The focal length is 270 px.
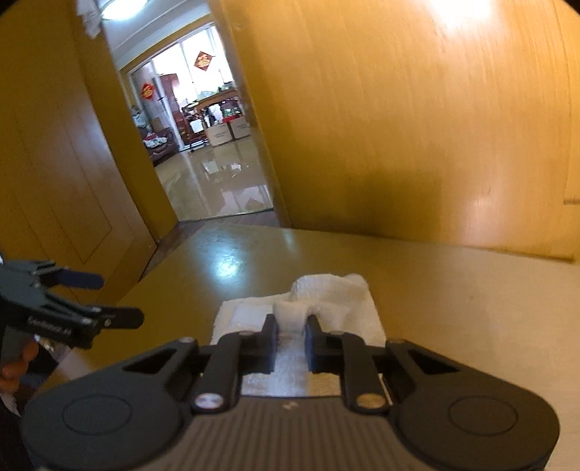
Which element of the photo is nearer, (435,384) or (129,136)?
(435,384)

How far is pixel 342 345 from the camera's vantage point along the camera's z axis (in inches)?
3.56

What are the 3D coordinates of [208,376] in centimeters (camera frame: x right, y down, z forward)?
(-2.2, 3.7, 6.4)

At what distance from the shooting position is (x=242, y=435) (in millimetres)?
43

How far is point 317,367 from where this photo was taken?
3.49 inches

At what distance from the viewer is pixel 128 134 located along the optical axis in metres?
1.170

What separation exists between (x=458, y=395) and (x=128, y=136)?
1517mm

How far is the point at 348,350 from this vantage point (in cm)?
8.3

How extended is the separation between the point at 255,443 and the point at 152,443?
0.020 m

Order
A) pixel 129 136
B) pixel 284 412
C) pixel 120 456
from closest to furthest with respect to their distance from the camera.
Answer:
pixel 120 456 → pixel 284 412 → pixel 129 136

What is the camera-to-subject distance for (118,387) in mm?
51

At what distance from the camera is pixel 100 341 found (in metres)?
0.312

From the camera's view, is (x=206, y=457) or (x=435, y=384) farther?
(x=435, y=384)

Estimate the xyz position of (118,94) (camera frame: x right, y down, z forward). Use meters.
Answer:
(-0.863, -0.739, 1.074)

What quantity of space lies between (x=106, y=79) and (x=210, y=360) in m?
1.505

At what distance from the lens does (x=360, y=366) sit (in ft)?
0.237

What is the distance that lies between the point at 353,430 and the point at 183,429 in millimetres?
35
